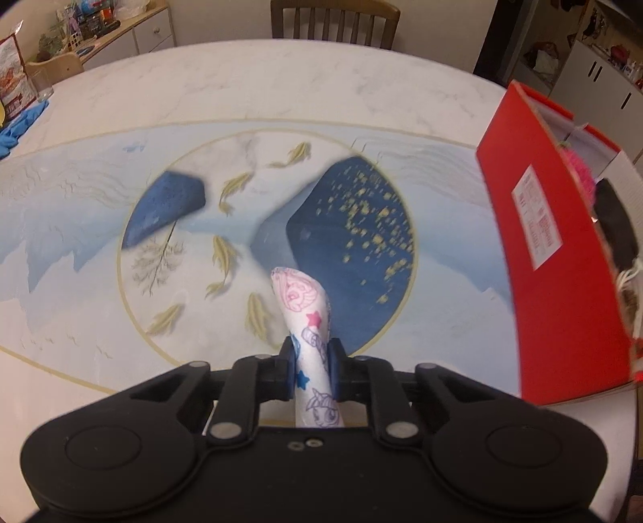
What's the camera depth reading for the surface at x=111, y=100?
32.3 cm
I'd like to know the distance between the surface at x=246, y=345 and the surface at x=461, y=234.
19.0 cm
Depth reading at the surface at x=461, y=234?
23.0 cm
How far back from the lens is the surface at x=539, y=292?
16.7 cm
